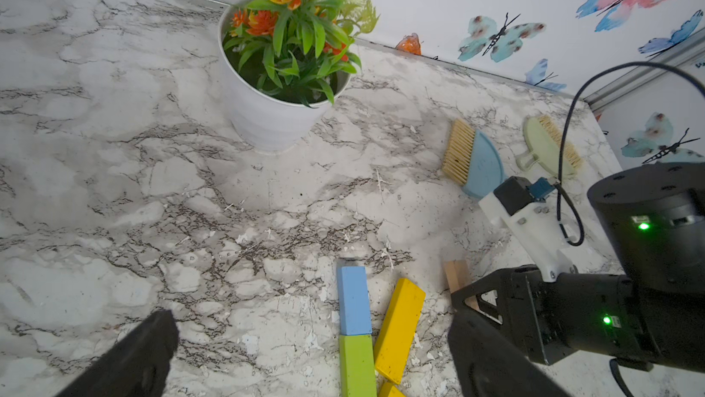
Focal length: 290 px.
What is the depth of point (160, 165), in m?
0.303
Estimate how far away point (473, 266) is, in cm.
37.5
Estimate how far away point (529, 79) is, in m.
0.631
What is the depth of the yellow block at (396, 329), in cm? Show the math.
True span ≈ 3.5 cm
Opposite edges: (381, 325), (414, 335)
Apparent span = √((414 - 381)² + (335 - 325)²) = 34 px
Depth = focal length · true span / apparent span = 290 · 3.5 / 34 = 29.9 cm
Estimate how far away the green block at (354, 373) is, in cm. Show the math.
True span ≈ 3.2 cm
Opposite edges: (340, 374), (374, 372)
Apparent span = √((374 - 340)² + (374 - 372)²) = 34 px
Depth = focal length · true span / apparent span = 290 · 3.2 / 34 = 27.3 cm
